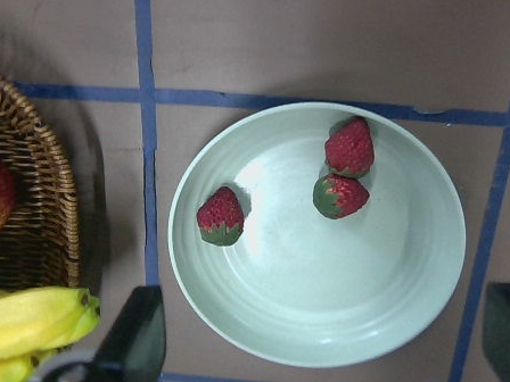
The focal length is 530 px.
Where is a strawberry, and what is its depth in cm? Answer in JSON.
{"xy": [221, 218], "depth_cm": 34.1}
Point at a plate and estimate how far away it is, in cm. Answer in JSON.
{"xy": [312, 290], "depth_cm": 38.6}
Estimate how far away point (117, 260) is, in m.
0.397
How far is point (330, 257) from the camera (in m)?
0.376
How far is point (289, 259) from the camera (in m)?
0.379
